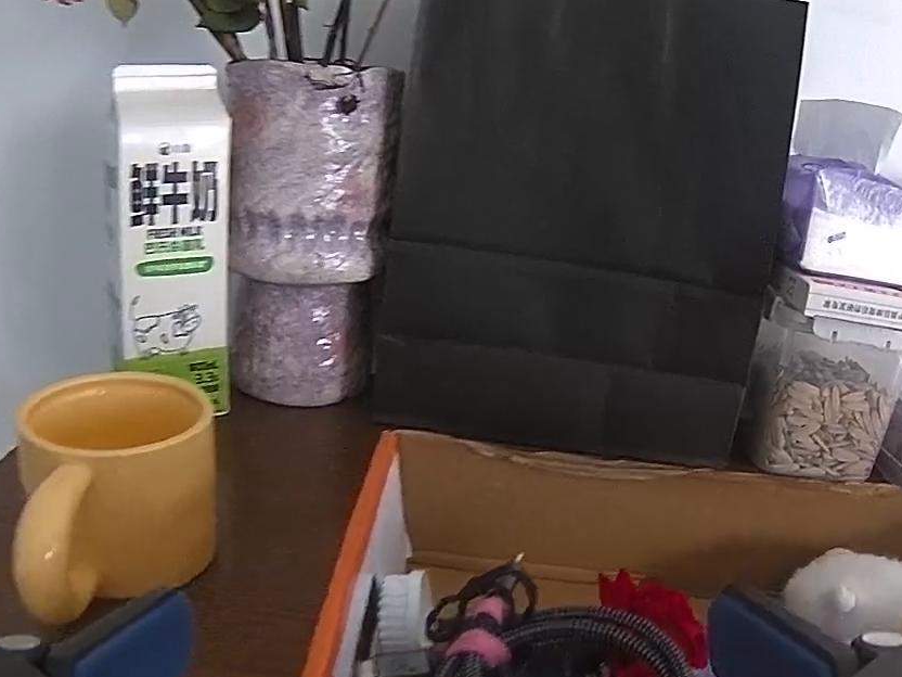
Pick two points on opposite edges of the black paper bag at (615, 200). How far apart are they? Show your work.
Physical size ≈ 25.0 cm
Opposite edges: (398, 170), (779, 223)
Size in the image = √((779 - 398)² + (223 - 170)²) = 385 px
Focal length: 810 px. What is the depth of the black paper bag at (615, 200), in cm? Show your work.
Distance = focal length × physical size / size in the image = 810 × 25.0 / 385 = 52.6 cm
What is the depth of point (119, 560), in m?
0.329
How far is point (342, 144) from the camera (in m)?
0.500
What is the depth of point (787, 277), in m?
0.493
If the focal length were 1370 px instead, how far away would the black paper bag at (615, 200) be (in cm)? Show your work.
Distance = focal length × physical size / size in the image = 1370 × 25.0 / 385 = 89.0 cm
